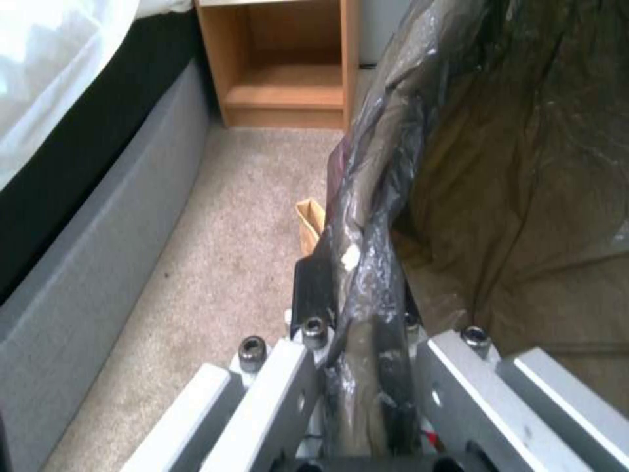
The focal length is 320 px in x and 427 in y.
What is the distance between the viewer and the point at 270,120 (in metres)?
1.029

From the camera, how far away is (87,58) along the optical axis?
1.429 feet

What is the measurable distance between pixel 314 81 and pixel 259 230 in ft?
1.572

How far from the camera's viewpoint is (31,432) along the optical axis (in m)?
0.450

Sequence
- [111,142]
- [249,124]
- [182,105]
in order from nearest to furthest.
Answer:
[111,142] → [182,105] → [249,124]

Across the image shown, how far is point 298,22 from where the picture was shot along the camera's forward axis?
113.6 cm

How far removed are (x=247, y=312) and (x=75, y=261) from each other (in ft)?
0.957

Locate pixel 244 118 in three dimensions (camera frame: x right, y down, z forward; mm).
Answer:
(-226, -292, 1040)

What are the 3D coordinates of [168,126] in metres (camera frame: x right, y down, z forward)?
(-0.317, -0.182, 0.692)

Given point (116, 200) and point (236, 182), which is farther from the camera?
point (236, 182)

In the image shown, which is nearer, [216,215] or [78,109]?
[78,109]

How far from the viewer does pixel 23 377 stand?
16.76 inches

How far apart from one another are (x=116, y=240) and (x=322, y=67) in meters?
0.795

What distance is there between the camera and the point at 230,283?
676mm

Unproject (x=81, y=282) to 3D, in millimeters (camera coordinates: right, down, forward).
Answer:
(-361, 53, 490)

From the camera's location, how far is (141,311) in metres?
0.651

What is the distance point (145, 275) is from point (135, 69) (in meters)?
0.297

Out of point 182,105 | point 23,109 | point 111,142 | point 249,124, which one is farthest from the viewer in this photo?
point 249,124

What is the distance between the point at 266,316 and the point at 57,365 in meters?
0.331

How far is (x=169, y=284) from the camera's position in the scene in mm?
683

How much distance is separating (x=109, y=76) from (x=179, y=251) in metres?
0.312

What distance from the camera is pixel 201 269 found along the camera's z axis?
2.298 ft

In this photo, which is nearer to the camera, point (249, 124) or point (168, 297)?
point (168, 297)
